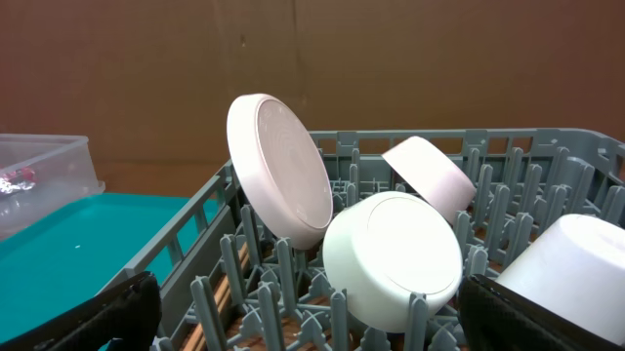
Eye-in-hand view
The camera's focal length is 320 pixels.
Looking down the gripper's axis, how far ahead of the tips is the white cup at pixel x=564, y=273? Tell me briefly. 7.8 centimetres in the pointing direction.
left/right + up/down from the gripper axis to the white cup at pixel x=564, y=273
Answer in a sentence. It's 15.5 centimetres to the right and 6.3 centimetres down.
